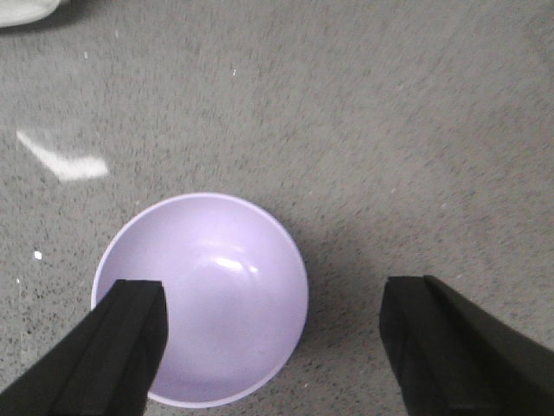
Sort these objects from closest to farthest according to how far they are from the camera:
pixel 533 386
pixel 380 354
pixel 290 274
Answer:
1. pixel 533 386
2. pixel 290 274
3. pixel 380 354

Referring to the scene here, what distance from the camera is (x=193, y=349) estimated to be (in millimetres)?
297

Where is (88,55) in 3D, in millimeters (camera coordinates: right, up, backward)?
(-174, 128, -397)

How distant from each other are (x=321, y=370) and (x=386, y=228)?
129 millimetres

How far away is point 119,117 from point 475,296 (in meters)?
0.335

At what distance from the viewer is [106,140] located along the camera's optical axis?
1.195ft

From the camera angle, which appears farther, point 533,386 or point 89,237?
point 89,237

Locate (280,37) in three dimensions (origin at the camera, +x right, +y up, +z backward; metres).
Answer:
(0.001, 0.161, -0.441)

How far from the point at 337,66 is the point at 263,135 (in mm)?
116

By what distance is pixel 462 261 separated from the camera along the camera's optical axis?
1.207 ft

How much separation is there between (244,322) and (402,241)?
0.152 meters

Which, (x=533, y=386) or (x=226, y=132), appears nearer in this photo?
(x=533, y=386)

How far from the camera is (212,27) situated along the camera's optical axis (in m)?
0.433

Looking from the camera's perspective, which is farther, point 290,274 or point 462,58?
point 462,58

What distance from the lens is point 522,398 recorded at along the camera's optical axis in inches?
2.67

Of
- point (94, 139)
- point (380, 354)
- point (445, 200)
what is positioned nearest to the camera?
point (380, 354)

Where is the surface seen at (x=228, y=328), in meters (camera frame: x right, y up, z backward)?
(-0.036, -0.095, -0.308)

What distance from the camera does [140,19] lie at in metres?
0.424

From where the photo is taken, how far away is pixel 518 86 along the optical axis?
463 mm

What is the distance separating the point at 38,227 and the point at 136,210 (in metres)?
0.071

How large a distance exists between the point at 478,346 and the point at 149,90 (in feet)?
1.200

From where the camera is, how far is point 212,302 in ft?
1.024

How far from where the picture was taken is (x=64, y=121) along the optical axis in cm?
36.6
